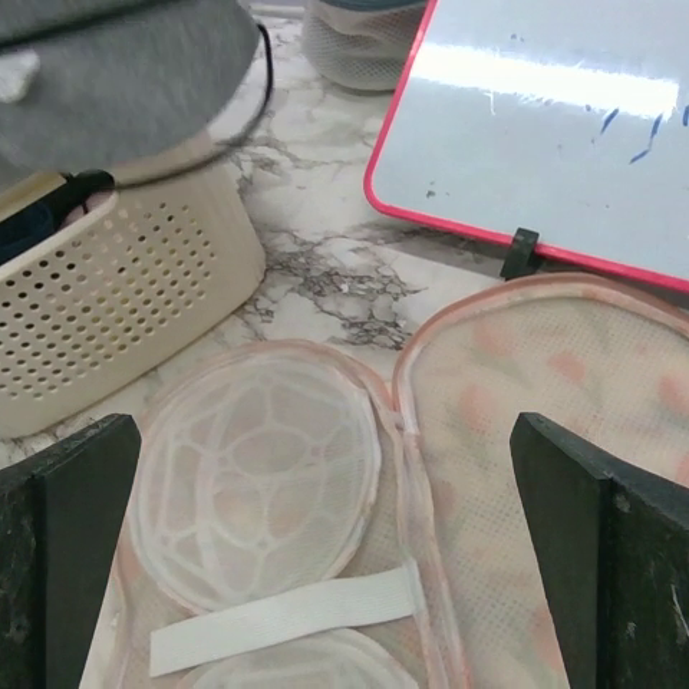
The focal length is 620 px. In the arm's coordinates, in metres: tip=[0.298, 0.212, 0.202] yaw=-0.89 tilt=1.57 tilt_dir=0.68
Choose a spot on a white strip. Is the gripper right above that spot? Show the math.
White strip: pixel (359, 602)
Spot straight below the gripper: (436, 634)
Error right in the picture ~ -0.037 m
Error up in the picture ~ 0.018 m
Picture right, in the arm's axes = (cos(yaw), sin(yaw)) = (cos(-0.89), sin(-0.89)) = (0.629, -0.777)
Picture up, in the arm's axes = (-sin(yaw), cos(yaw)) = (0.777, 0.629)
Move = error right * picture right + error up * picture up = -0.037 * (0.629, -0.777) + 0.018 * (0.777, 0.629) = (-0.009, 0.040) m
Goal = tip + move = (0.298, 0.212) + (-0.009, 0.040) = (0.289, 0.252) m
Length of the move = sqrt((-0.009)**2 + 0.040**2) = 0.041 m
Lined up (within 0.02 m)? 0.041 >= 0.02, so no
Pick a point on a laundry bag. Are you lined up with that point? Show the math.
Laundry bag: pixel (325, 567)
Spot straight below the gripper: (436, 634)
Error right in the picture ~ -0.054 m
Error up in the picture ~ 0.038 m
Picture right, in the arm's axes = (cos(yaw), sin(yaw)) = (cos(-0.89), sin(-0.89)) = (0.629, -0.777)
Picture up, in the arm's axes = (-sin(yaw), cos(yaw)) = (0.777, 0.629)
Move = error right * picture right + error up * picture up = -0.054 * (0.629, -0.777) + 0.038 * (0.777, 0.629) = (-0.004, 0.066) m
Goal = tip + move = (0.298, 0.212) + (-0.004, 0.066) = (0.294, 0.278) m
Length of the move = sqrt((-0.004)**2 + 0.066**2) = 0.066 m
Lined up (within 0.02 m)? 0.066 >= 0.02, so no
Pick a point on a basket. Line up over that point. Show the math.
Basket: pixel (25, 345)
Spot straight below the gripper: (436, 634)
Error right in the picture ~ -0.217 m
Error up in the picture ~ 0.158 m
Picture right, in the arm's axes = (cos(yaw), sin(yaw)) = (cos(-0.89), sin(-0.89)) = (0.629, -0.777)
Picture up, in the arm's axes = (-sin(yaw), cos(yaw)) = (0.777, 0.629)
Move = error right * picture right + error up * picture up = -0.217 * (0.629, -0.777) + 0.158 * (0.777, 0.629) = (-0.014, 0.268) m
Goal = tip + move = (0.298, 0.212) + (-0.014, 0.268) = (0.284, 0.480) m
Length of the move = sqrt((-0.014)**2 + 0.268**2) = 0.268 m
Already lined up (within 0.02 m)? 0.268 >= 0.02, so no
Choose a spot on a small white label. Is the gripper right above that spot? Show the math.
Small white label: pixel (0, 75)
Spot straight below the gripper: (436, 634)
Error right in the picture ~ -0.114 m
Error up in the picture ~ 0.147 m
Picture right, in the arm's axes = (cos(yaw), sin(yaw)) = (cos(-0.89), sin(-0.89)) = (0.629, -0.777)
Picture up, in the arm's axes = (-sin(yaw), cos(yaw)) = (0.777, 0.629)
Move = error right * picture right + error up * picture up = -0.114 * (0.629, -0.777) + 0.147 * (0.777, 0.629) = (0.043, 0.181) m
Goal = tip + move = (0.298, 0.212) + (0.043, 0.181) = (0.341, 0.393) m
Length of the move = sqrt(0.043**2 + 0.181**2) = 0.186 m
Lined up (within 0.02 m)? 0.186 >= 0.02, so no
